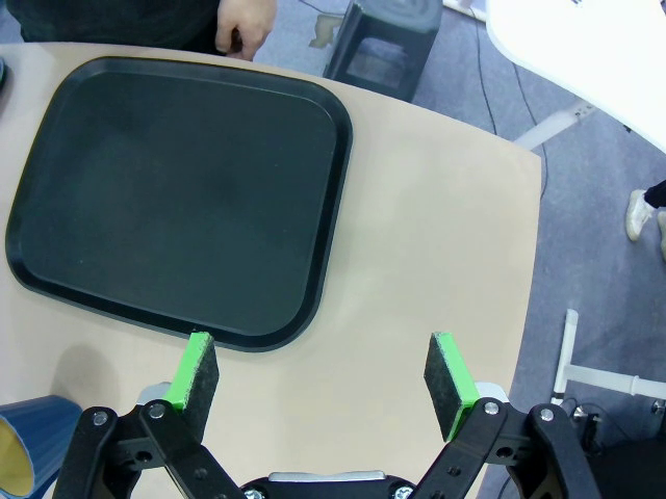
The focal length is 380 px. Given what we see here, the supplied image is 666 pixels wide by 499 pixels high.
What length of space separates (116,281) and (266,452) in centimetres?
21.9

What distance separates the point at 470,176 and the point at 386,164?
97 millimetres

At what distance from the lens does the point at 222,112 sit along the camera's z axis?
1.146 feet

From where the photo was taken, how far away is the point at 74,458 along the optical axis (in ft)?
0.220

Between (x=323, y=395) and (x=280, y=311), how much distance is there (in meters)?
0.090

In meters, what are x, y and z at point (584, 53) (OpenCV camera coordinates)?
(0.410, -0.335, 0.450)

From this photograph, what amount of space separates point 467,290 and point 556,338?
4.027 ft

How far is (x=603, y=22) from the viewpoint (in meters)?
0.472

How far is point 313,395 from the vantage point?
0.337 meters

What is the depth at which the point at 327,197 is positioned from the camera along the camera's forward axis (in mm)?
354

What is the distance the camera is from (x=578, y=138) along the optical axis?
141.9 centimetres

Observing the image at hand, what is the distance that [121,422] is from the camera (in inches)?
3.50

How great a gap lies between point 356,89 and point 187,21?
237 mm

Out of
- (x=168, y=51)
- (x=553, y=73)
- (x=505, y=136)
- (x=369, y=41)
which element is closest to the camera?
(x=168, y=51)

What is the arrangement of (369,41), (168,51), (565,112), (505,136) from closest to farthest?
(168,51) → (565,112) → (369,41) → (505,136)

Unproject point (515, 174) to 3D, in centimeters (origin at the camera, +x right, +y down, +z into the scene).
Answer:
(21.2, -9.8, 39.7)

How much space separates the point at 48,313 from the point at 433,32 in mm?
1113

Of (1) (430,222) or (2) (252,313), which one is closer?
(2) (252,313)

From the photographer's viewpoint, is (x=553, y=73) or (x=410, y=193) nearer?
(x=410, y=193)

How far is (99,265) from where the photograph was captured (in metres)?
0.316

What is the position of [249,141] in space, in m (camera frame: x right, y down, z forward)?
(-0.083, -0.114, 0.350)

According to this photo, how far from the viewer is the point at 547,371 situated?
1.279 m

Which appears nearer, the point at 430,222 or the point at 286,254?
the point at 286,254
